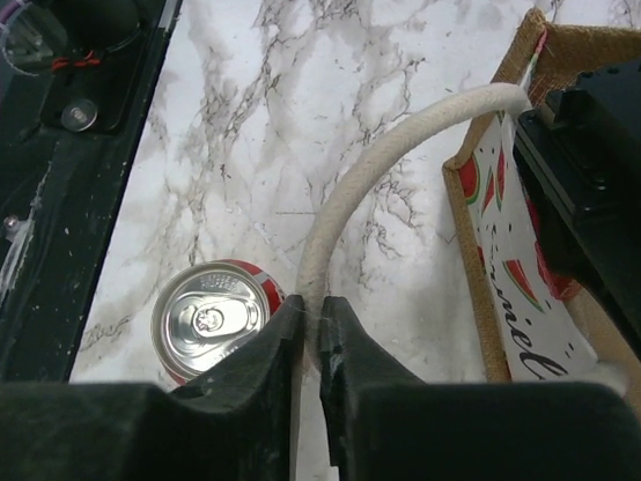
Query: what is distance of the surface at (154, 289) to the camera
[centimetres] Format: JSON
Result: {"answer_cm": 33.2}
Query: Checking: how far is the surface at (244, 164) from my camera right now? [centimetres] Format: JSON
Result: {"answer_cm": 35.7}
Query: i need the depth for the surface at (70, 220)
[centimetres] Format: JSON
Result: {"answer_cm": 35.7}
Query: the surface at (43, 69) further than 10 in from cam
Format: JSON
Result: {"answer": true}
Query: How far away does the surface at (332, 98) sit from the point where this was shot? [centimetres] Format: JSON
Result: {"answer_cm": 36.9}
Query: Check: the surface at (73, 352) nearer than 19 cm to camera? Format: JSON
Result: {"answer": false}
